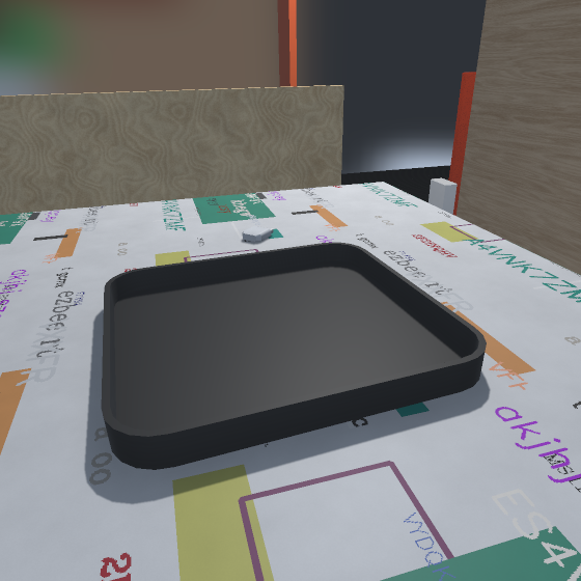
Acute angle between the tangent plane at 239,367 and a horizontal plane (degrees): 0
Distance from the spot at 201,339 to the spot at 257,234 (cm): 25.8
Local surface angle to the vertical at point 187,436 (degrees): 0
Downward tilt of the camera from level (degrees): 26
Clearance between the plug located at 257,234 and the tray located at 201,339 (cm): 9.9
